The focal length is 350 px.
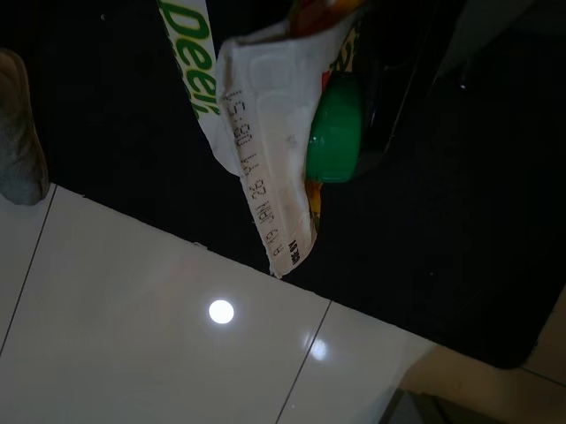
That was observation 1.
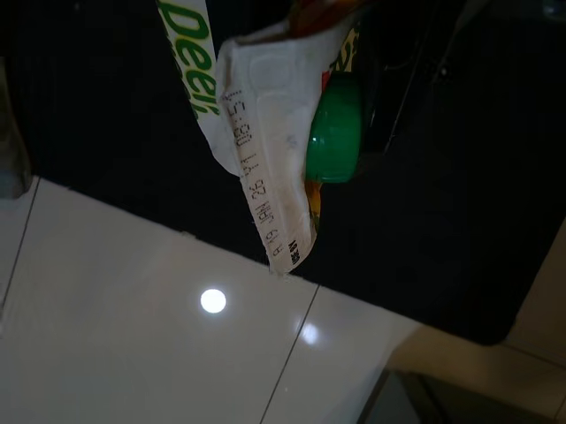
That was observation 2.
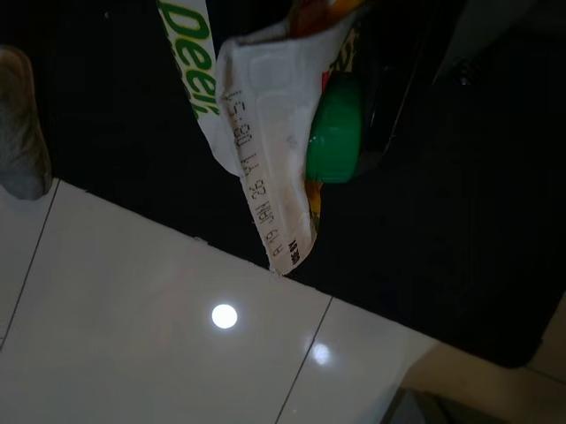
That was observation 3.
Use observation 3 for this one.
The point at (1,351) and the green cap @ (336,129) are 91.9 centimeters apart.
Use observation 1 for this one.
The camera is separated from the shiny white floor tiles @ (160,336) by 70.3 centimeters.
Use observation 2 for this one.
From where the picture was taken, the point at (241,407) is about 75.1 centimeters away.
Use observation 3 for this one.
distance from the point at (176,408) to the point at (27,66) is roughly 72.0 centimeters
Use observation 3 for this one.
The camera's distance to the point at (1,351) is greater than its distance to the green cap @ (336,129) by 63.9 centimeters.
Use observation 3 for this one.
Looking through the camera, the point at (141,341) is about 70.3 centimeters away.
